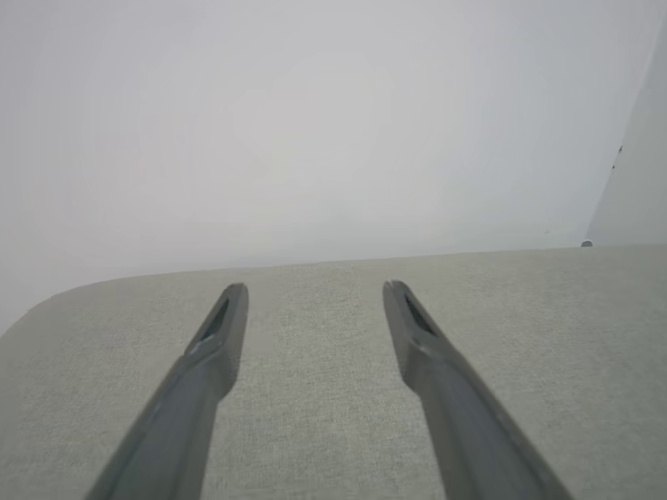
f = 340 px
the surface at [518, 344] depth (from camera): 298 millimeters
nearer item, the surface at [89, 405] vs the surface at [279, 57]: the surface at [89, 405]
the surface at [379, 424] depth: 239 millimeters
